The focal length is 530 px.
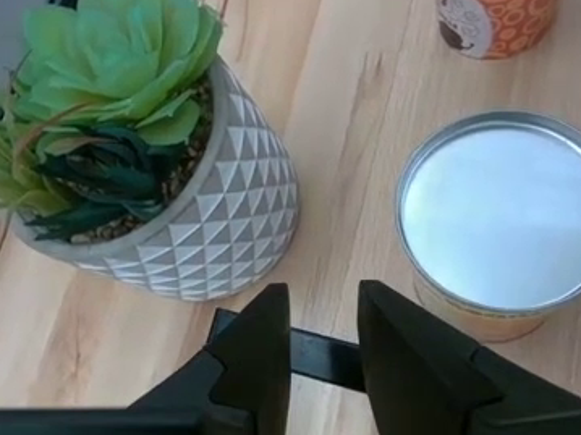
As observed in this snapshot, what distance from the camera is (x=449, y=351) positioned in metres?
0.07

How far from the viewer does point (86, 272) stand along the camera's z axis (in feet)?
1.24

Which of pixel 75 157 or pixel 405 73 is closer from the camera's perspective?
pixel 75 157

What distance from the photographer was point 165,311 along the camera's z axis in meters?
0.35

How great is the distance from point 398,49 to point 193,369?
33.7cm

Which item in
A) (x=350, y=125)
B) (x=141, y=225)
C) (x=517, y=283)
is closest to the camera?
(x=517, y=283)

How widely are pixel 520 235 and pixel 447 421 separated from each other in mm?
119

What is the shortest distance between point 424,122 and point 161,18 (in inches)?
7.23

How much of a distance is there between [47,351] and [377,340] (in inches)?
13.45

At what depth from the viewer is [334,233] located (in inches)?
13.19

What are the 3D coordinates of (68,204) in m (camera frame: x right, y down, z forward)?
(-0.097, -0.006, 0.225)

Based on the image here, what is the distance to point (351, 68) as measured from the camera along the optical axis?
14.55 inches

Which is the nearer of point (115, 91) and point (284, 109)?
point (115, 91)

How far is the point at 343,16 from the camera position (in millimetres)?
385

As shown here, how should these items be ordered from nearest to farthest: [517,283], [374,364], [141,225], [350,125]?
[374,364], [517,283], [141,225], [350,125]

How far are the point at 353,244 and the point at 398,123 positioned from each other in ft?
0.28

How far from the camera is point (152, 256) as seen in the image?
0.799 ft

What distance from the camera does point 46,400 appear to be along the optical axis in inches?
13.95

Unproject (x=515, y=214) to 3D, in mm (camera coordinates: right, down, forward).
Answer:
(72, -1, 170)

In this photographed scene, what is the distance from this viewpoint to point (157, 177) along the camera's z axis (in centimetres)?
22.1

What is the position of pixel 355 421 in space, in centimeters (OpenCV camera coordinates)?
(3.6, 11.5, 29.7)

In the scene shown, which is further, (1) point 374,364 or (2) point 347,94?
(2) point 347,94

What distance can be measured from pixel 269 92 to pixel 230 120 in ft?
0.50
